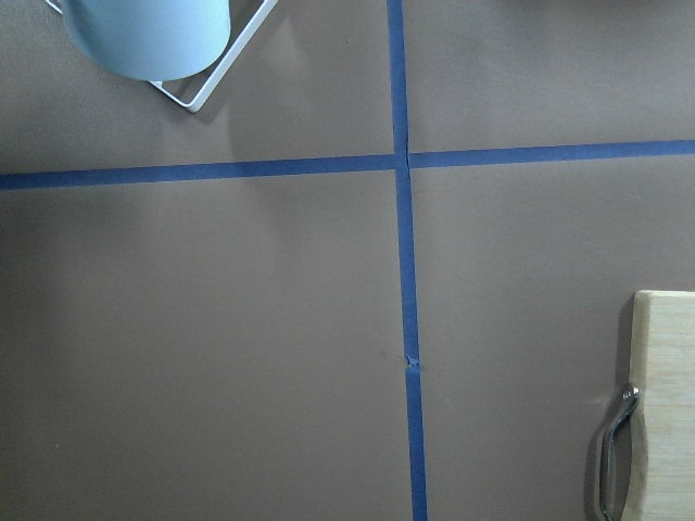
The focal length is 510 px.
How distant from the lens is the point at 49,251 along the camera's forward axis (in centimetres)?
32.7

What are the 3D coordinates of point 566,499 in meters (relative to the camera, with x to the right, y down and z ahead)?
(0.148, 0.161, 0.342)

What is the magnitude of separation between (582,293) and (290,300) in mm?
195

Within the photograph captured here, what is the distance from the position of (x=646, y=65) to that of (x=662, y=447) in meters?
0.251

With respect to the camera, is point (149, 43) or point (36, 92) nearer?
point (149, 43)

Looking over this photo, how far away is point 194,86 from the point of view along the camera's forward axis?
0.324m

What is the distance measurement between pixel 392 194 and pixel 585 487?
0.238 m

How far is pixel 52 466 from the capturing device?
333mm

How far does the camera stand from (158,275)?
33.0 centimetres

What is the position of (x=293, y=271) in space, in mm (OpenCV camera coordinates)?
(-36, 6, 332)

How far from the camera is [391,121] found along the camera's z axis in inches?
12.97

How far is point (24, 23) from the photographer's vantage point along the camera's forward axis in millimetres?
321

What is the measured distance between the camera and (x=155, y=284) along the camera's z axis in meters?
0.330

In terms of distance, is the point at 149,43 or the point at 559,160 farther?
the point at 559,160

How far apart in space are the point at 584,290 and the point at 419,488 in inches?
6.82

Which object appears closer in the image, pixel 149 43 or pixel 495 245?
pixel 149 43

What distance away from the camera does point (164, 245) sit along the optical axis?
1.079 ft

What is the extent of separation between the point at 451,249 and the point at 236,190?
14.6cm

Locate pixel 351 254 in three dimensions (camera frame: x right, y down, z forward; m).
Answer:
(0.002, -0.006, 0.332)

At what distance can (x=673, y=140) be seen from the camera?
335 millimetres

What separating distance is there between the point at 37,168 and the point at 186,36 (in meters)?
0.169
